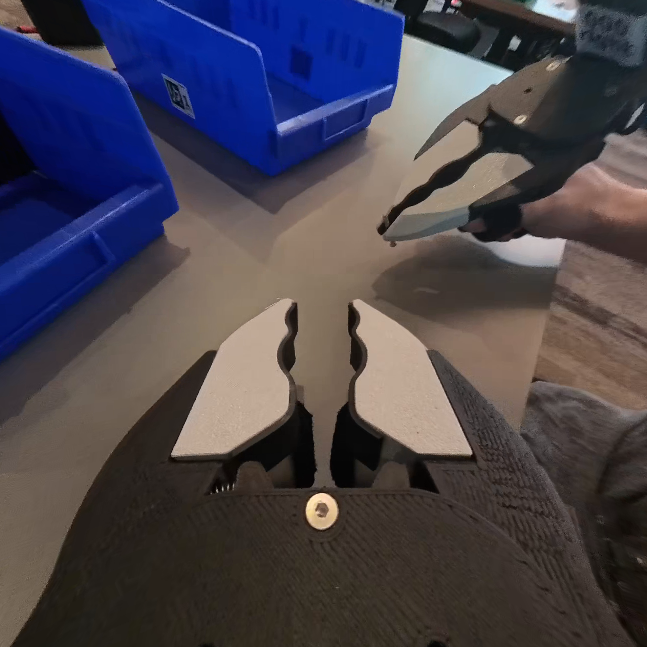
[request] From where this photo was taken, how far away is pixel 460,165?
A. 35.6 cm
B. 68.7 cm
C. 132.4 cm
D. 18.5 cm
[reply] D
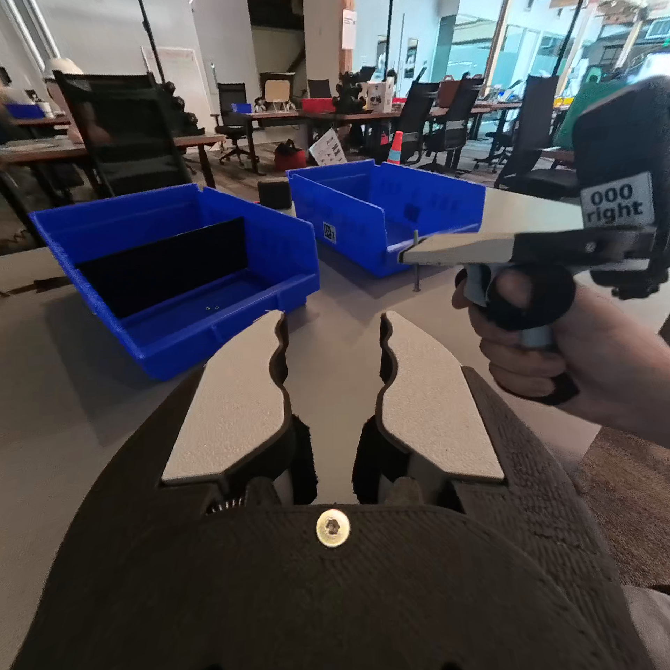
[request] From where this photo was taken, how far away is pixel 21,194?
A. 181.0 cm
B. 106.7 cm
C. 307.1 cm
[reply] A
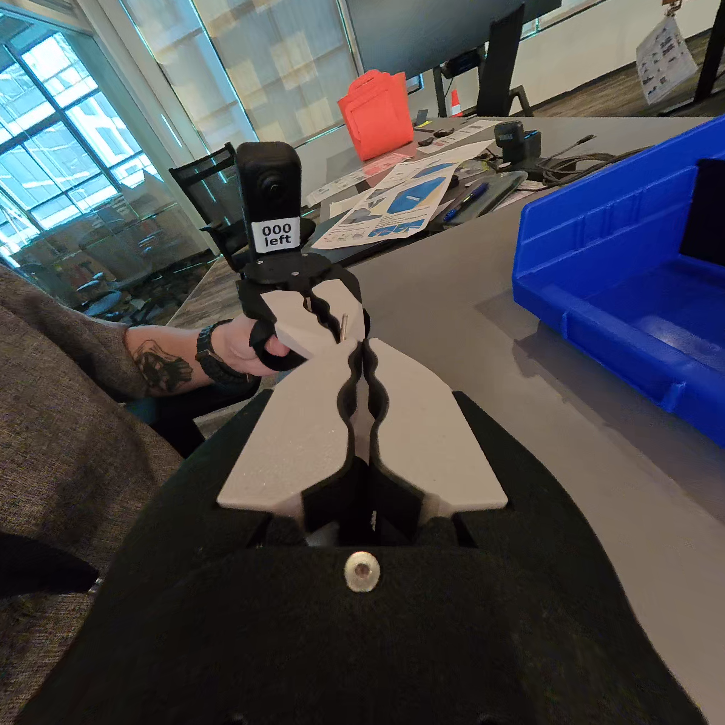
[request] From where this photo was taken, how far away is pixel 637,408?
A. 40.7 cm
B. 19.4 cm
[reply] B
